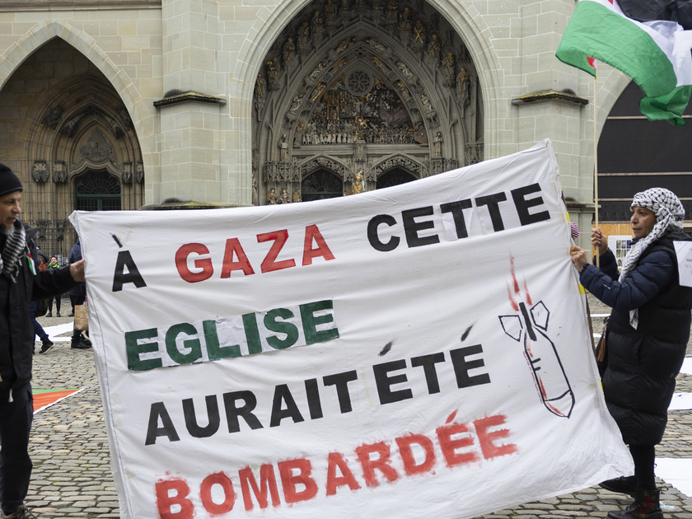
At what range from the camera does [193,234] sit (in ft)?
12.9

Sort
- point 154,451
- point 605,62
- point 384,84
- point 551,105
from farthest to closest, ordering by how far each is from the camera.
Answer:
1. point 384,84
2. point 551,105
3. point 605,62
4. point 154,451

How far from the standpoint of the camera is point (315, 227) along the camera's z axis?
4066 mm

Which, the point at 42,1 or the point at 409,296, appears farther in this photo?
the point at 42,1

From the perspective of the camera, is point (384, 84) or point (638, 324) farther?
point (384, 84)

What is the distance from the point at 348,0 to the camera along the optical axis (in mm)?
21351

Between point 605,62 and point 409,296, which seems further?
point 605,62

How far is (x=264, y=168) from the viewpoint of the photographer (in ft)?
71.8

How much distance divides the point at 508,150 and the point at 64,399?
1360 centimetres

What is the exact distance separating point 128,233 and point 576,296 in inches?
89.2

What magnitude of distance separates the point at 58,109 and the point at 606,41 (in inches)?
770

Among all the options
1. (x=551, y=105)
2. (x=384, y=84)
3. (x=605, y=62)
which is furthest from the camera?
(x=384, y=84)

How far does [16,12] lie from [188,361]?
18649 millimetres

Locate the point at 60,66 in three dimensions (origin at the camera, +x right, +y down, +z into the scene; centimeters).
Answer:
(-776, -526, 2162)

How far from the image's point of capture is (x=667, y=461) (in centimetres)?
535

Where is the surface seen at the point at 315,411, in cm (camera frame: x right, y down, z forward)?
(-14, 72, 384)

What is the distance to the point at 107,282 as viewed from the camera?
3774 mm

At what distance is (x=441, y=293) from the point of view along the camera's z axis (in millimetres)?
4092

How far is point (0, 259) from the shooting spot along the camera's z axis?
360 centimetres

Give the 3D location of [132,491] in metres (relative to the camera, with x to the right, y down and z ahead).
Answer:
(-0.95, 1.03, 3.55)

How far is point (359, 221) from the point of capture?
162 inches

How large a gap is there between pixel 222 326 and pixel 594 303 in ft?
49.6

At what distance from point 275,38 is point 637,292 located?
16660 millimetres
